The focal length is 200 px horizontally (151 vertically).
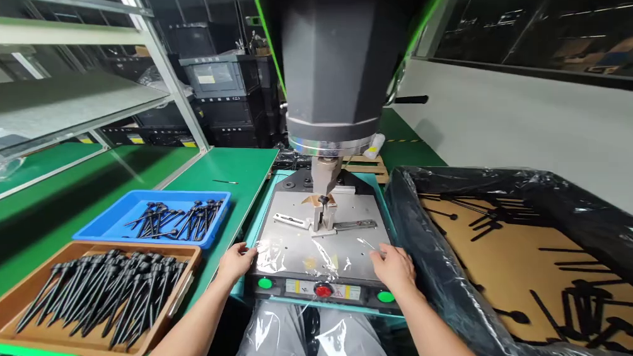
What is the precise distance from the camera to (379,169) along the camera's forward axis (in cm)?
207.9

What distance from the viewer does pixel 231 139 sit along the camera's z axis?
1490 mm

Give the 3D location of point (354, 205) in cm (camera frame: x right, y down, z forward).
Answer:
(12.8, 12.8, 70.8)

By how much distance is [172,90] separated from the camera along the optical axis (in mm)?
763

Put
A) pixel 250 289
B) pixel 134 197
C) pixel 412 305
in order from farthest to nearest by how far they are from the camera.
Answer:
1. pixel 134 197
2. pixel 250 289
3. pixel 412 305

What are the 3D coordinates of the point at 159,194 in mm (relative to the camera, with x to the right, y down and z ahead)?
(-572, 80, 645)

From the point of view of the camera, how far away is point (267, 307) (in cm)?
49.7

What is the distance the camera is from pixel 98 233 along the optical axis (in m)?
0.490

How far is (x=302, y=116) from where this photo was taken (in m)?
0.269

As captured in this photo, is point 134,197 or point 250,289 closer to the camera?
point 250,289

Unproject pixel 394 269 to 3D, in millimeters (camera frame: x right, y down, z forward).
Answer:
(158, 255, 441)

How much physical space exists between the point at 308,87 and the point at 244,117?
1332mm

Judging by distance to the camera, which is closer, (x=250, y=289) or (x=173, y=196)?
(x=250, y=289)

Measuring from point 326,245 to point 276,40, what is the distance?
0.571 m

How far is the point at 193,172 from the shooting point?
1137 millimetres

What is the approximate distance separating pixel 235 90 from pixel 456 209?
145.5 cm

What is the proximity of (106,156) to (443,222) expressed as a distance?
1.749 m

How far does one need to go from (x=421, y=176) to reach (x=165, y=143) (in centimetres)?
184.6

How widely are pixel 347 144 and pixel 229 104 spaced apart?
1317 millimetres

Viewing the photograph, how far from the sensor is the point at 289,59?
0.745 feet

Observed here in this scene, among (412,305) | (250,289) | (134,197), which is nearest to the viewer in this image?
(412,305)

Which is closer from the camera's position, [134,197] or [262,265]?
[262,265]

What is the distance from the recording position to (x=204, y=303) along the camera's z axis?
0.345 m
